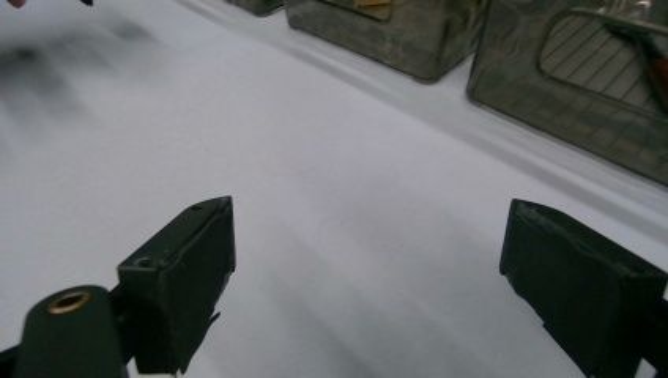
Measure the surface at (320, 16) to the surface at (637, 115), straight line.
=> ~20.0 cm
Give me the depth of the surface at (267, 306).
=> ~13.5 cm
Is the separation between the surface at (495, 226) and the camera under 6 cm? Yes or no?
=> no
